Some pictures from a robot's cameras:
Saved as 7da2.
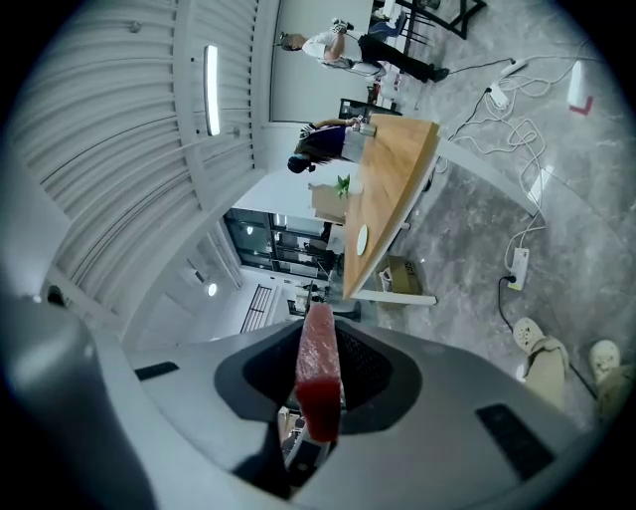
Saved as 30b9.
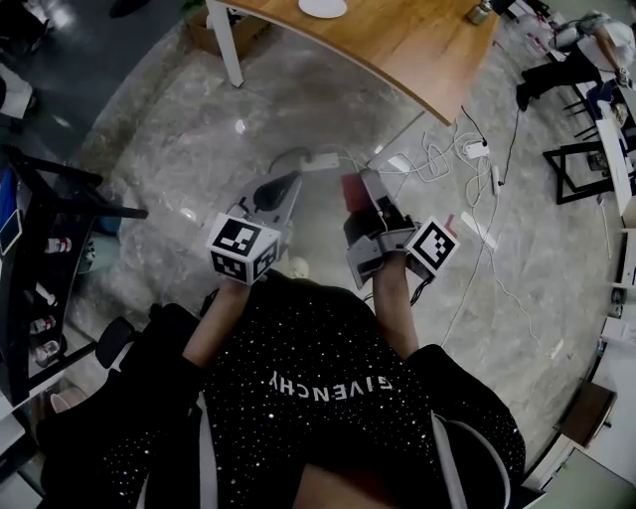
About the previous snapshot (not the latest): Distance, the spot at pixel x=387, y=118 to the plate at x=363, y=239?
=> Approx. 63 centimeters.
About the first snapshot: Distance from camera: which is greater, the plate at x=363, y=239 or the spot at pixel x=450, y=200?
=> The spot at pixel x=450, y=200.
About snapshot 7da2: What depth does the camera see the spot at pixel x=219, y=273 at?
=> Approx. 630 centimeters.
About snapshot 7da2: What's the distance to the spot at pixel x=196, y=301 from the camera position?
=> Approx. 485 centimeters.
